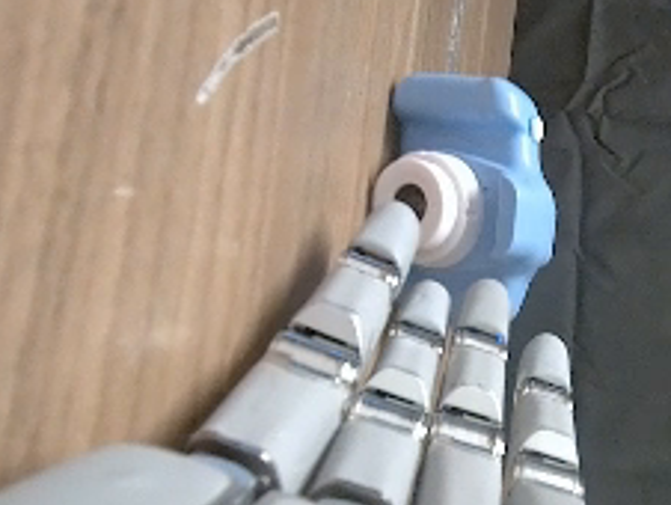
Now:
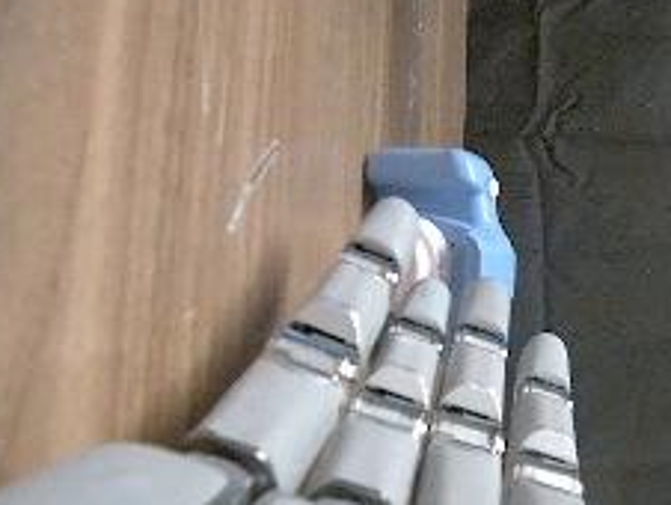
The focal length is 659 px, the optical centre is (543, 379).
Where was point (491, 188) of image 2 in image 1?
[534, 128]
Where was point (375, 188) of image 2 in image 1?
[401, 119]
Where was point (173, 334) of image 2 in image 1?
[92, 218]
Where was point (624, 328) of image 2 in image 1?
[660, 323]
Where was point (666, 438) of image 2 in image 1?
out of view
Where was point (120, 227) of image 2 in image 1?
out of view
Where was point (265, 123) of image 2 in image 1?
out of view
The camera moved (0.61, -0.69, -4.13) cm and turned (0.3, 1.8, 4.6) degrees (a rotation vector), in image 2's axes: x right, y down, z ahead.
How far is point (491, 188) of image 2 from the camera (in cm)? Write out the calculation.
Match in image 1: (534, 128)
Lens distortion: small, but non-square pixels can throw off triangulation
Depth ~ 29.6 cm
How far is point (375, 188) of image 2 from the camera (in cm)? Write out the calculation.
Match in image 1: (401, 119)
Lens distortion: small, but non-square pixels can throw off triangulation
Depth ~ 29.1 cm
